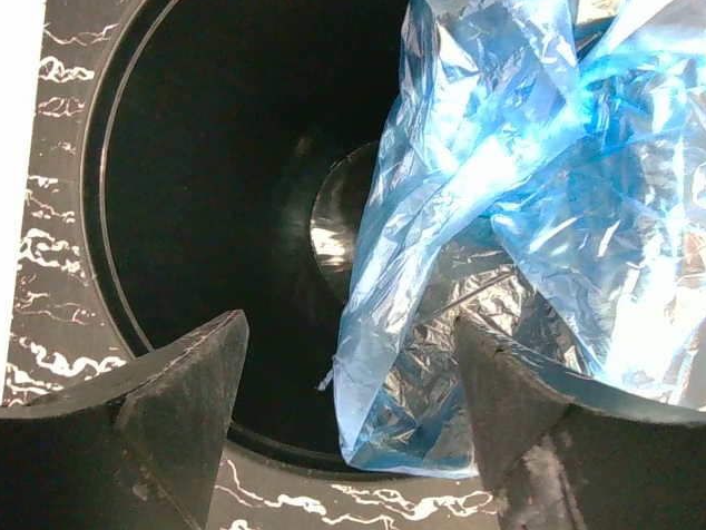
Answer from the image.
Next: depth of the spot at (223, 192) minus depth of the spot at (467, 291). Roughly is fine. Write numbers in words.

one hundred four millimetres

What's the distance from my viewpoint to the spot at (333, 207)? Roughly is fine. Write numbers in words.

four hundred forty-seven millimetres

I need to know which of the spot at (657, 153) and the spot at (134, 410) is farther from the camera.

the spot at (657, 153)

